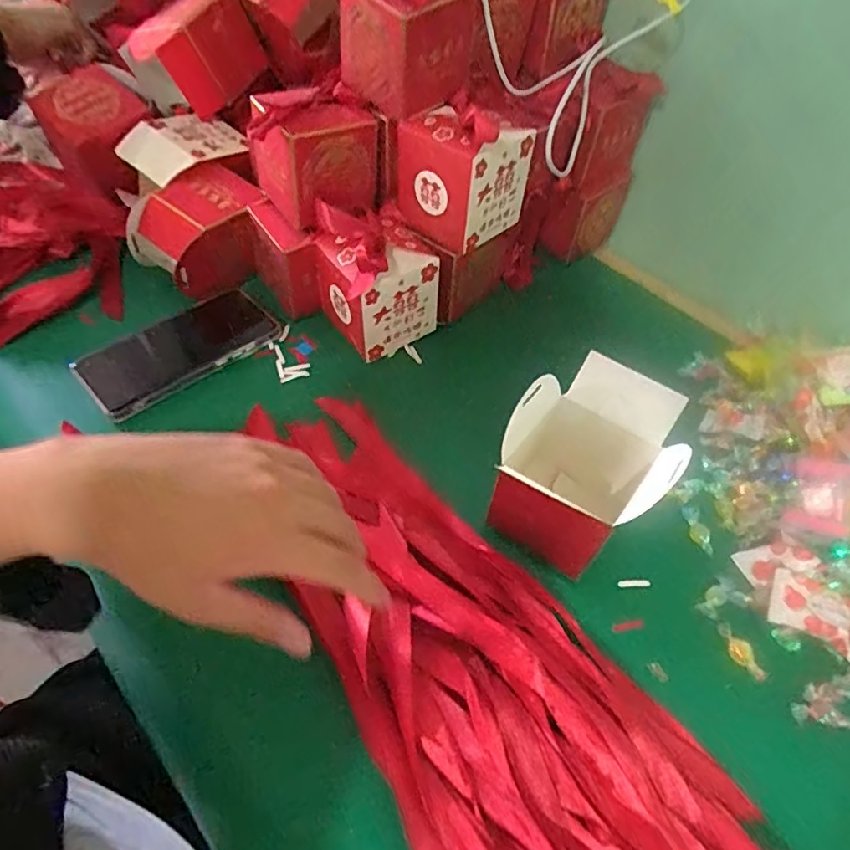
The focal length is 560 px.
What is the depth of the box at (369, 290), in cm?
52.0
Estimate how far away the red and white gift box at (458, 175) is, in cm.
49.1
